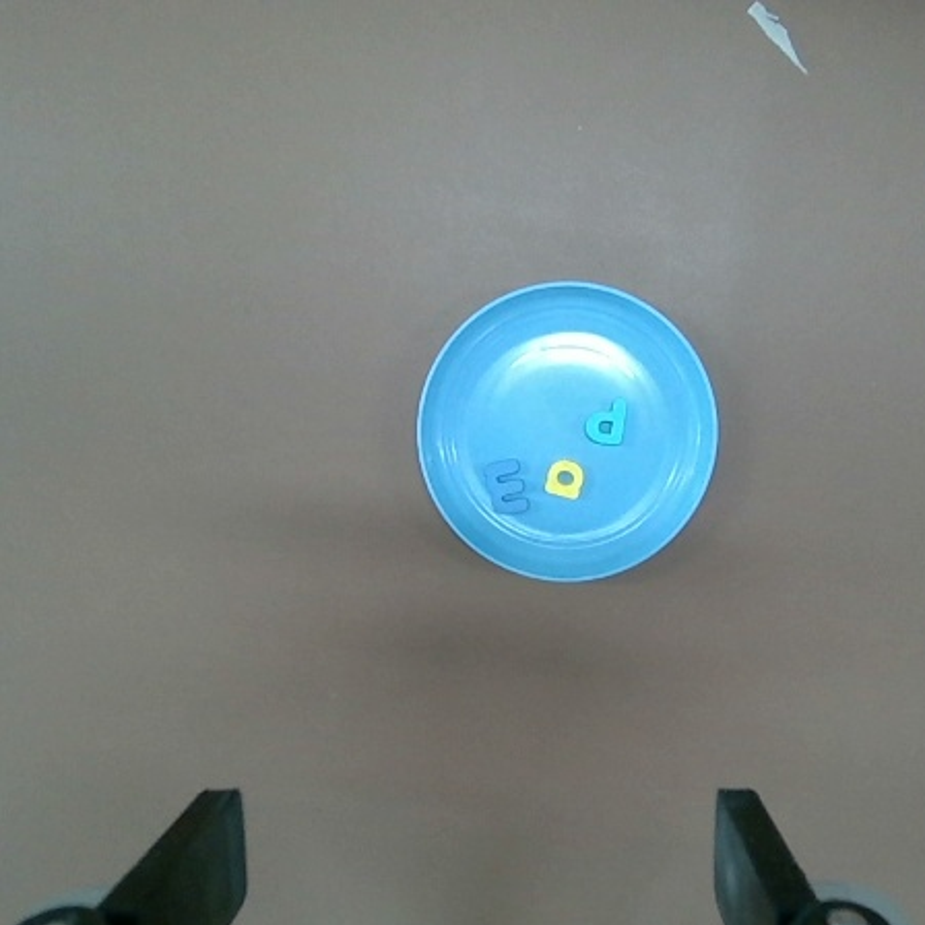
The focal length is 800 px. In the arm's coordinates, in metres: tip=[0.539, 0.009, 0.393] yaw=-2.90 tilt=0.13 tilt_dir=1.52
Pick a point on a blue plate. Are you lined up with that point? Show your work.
Blue plate: at (564, 422)
Where the gripper would land: (538, 476)
Gap right in the image: about 0.018 m
Gap up in the image: about 0.037 m
Image right, in the arm's axes = (cos(yaw), sin(yaw)) = (cos(-2.90), sin(-2.90)) = (-0.971, -0.239)
Image up, in the arm's axes = (-sin(yaw), cos(yaw)) = (0.239, -0.971)
Move = gap right * image right + gap up * image up = 0.018 * (-0.971, -0.239) + 0.037 * (0.239, -0.971) = (-0.009, -0.040) m
Target = tip + move = (0.539, 0.009) + (-0.009, -0.040) = (0.530, -0.031) m
Distance to move = sqrt((-0.009)^2 + (-0.040)^2) = 0.041 m
Lined up (within 0.02 m)? 0.041 >= 0.02, so no
